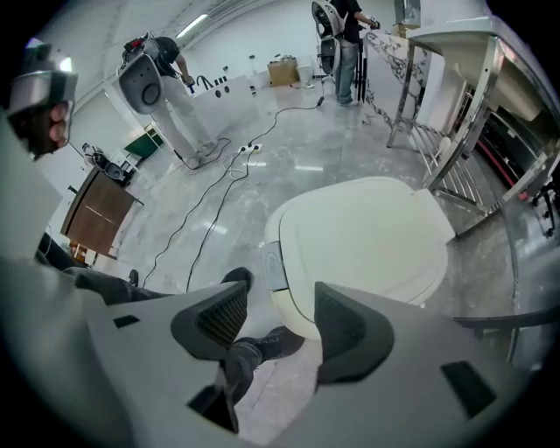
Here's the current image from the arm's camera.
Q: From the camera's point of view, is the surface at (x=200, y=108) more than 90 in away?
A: No.
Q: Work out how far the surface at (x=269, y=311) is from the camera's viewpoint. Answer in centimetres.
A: Around 49.3 cm.
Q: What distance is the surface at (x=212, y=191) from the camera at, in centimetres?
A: Around 89.8 cm.
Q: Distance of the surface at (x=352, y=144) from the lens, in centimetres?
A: Around 85.5 cm.
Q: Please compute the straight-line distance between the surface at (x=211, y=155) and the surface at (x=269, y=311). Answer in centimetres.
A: Around 144.0 cm.
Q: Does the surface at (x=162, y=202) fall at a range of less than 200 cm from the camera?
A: Yes.
